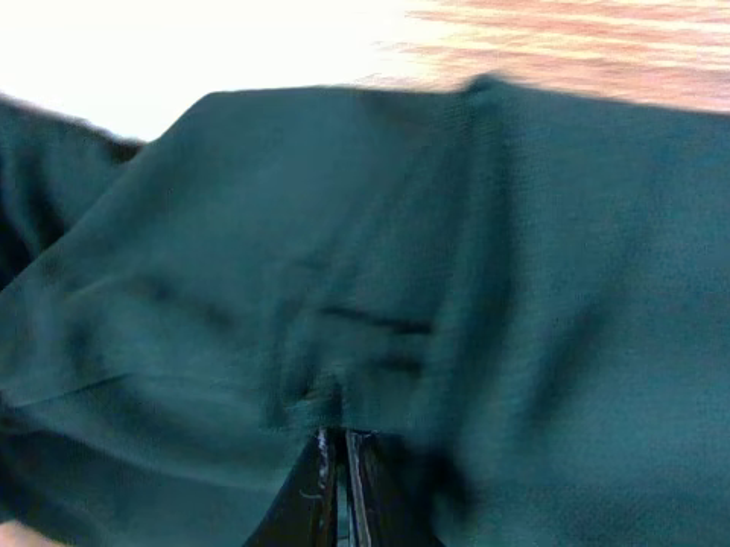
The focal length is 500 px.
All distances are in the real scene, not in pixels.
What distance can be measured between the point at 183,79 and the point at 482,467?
0.145 metres

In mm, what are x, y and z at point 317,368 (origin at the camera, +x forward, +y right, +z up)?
(137, -13, -26)

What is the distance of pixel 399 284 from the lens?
13.3cm

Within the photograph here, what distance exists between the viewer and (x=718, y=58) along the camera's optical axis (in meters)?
0.120

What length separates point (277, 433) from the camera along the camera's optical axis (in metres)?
0.140

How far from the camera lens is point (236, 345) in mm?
143

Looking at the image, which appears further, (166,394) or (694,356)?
(166,394)

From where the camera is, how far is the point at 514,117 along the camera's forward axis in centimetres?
12.4

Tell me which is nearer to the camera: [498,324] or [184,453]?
[498,324]

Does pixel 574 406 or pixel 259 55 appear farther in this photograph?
pixel 259 55

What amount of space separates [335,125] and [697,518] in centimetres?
13.6

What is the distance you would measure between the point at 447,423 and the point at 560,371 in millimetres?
31

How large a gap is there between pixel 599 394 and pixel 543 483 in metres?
0.027

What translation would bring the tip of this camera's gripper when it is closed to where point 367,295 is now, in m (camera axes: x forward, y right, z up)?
(0.041, 0.003, 0.028)

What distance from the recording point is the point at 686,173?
120mm

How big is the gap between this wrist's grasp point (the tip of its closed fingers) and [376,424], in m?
0.037

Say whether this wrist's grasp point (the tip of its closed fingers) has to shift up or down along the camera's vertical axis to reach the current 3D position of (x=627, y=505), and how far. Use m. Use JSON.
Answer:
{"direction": "down", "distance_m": 0.023}

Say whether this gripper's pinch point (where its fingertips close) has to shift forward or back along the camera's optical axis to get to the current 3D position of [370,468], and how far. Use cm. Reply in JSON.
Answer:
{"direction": "back", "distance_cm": 2.1}

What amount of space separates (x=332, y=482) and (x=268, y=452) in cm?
7.7

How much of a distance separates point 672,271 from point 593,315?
0.070 ft

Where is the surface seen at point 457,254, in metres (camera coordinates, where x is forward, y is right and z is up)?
(0.129, 0.024, 0.005)

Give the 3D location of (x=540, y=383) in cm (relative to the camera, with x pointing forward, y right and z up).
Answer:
(12.3, 4.4, -2.7)

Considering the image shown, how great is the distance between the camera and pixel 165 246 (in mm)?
150

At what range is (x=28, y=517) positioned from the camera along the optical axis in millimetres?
169

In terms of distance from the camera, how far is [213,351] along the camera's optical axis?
0.143 metres
